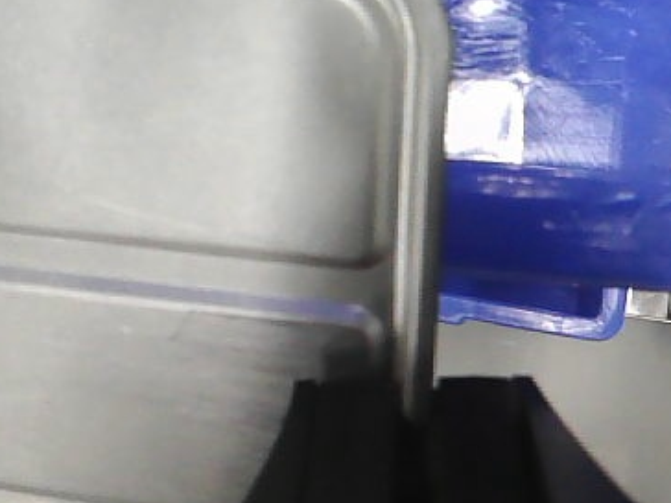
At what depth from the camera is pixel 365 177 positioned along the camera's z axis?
0.120 m

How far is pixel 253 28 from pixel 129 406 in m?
0.057

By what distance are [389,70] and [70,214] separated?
5.0 cm

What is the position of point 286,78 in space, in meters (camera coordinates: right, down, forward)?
(-0.006, -0.023, 0.120)

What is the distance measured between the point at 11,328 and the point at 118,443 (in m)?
0.022

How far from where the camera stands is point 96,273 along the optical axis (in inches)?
5.21

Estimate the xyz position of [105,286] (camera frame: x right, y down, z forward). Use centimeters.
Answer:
(-3.2, 0.5, 13.2)

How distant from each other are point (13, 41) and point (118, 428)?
5.7 cm

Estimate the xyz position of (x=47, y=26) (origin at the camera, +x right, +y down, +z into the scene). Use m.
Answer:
(-0.039, -0.031, 0.127)

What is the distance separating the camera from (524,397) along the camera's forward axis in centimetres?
10.4

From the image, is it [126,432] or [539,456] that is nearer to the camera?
[539,456]

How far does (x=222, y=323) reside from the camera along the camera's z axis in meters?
0.129

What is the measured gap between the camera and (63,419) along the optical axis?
13.8cm

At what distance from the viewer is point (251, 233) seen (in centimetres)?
12.6

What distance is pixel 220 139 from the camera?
12.4 centimetres

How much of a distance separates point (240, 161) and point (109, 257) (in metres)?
0.024

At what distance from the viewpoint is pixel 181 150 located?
0.413 feet

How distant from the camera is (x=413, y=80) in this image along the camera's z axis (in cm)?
11.2

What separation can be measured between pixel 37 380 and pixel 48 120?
38mm

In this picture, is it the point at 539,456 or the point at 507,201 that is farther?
the point at 507,201
